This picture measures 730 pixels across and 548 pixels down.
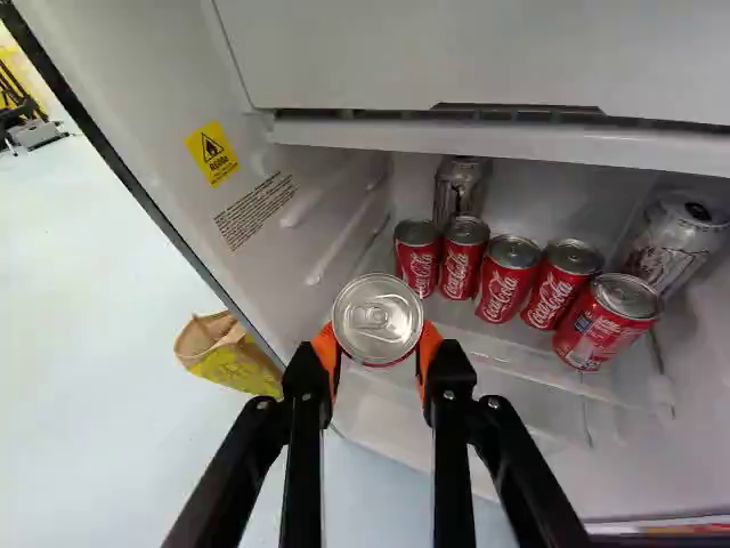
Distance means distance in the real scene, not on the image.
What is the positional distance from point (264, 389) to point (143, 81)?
655mm

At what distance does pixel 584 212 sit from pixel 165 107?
1.653 ft

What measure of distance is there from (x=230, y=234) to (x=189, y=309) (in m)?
0.911

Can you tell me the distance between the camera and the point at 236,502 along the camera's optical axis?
0.093 metres

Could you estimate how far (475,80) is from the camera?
13.5cm

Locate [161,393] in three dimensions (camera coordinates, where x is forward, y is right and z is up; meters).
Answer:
(0.740, -0.591, -0.297)

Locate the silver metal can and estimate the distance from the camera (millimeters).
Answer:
[459, 188], 339 millimeters

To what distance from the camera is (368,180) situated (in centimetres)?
40.4

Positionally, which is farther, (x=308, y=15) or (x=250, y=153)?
(x=250, y=153)

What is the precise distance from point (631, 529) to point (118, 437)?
1015mm

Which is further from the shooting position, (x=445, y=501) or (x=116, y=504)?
(x=116, y=504)

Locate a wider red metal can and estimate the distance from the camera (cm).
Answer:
(599, 329), 25.0 cm

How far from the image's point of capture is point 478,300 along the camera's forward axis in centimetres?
33.5

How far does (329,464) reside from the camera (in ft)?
1.970

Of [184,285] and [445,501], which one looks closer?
[445,501]

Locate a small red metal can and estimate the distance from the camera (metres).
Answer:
(416, 266), 0.330 metres

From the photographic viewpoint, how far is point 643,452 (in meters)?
0.291

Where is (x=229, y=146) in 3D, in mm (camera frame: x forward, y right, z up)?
(190, -103, 97)

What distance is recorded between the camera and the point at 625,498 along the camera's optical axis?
0.305 metres

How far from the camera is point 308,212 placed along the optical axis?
0.939ft
